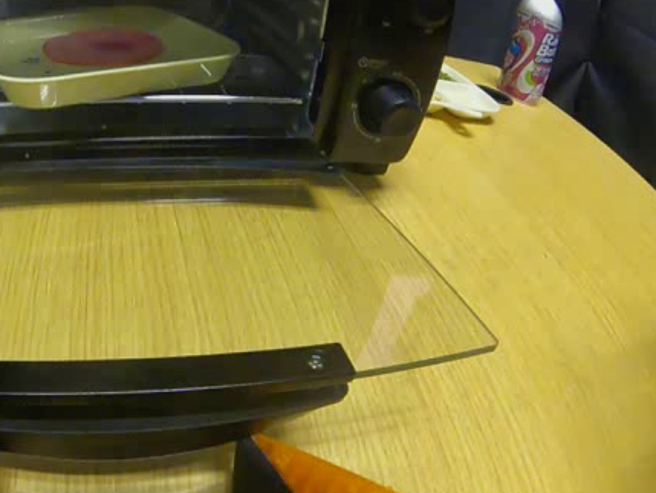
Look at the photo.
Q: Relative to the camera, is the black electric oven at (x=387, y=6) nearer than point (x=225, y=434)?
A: No.
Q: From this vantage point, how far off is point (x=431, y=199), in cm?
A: 30.1 centimetres.
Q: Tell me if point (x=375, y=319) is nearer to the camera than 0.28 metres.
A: Yes.
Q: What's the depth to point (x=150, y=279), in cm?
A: 19.5 centimetres.
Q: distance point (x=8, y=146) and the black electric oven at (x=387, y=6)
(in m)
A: 0.203 metres.
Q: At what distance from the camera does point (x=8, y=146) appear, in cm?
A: 19.7 centimetres.
